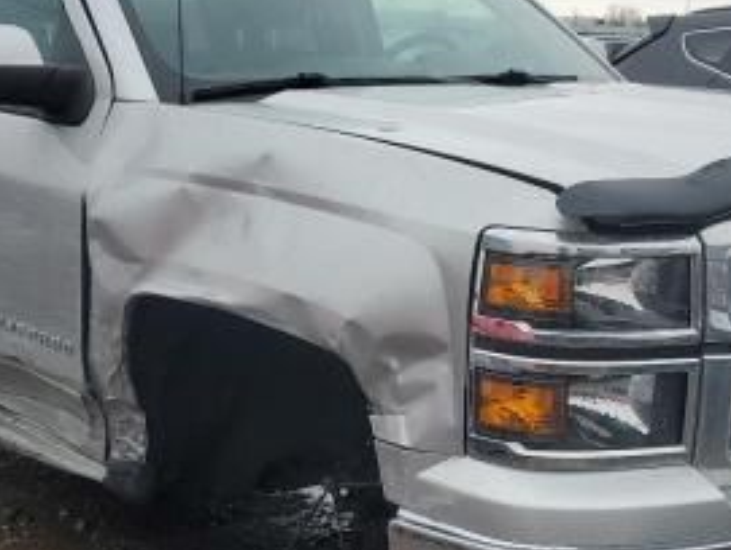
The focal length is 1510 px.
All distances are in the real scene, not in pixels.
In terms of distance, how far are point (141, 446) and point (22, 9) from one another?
4.33 feet

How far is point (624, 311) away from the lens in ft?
8.49

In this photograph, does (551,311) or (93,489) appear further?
(93,489)

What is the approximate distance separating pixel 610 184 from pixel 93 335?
147 cm

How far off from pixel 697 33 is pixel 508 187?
240 inches

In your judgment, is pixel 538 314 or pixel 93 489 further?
pixel 93 489

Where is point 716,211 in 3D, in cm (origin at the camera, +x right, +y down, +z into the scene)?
(61, -11, 261)

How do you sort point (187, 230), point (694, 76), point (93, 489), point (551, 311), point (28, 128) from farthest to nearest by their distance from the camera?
point (694, 76), point (93, 489), point (28, 128), point (187, 230), point (551, 311)

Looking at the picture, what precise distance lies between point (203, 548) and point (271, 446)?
53.3 inches

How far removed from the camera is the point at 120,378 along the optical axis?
355 centimetres

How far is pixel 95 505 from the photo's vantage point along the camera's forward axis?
5.26 m

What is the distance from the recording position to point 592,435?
2.61 meters

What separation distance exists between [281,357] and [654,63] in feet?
18.1

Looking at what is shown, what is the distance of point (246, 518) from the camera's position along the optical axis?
5.13 m

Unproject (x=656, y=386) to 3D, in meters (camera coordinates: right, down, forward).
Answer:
(0.51, 0.19, 2.60)

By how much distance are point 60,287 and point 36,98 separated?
0.46m

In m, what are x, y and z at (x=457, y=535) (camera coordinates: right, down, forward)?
(0.16, 0.45, 2.60)

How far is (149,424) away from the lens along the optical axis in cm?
357

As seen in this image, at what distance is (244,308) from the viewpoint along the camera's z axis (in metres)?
3.05

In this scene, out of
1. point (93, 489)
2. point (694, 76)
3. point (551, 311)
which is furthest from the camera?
point (694, 76)

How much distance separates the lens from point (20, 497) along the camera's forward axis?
537cm

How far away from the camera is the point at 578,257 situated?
2.56 metres

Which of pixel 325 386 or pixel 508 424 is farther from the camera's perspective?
pixel 325 386
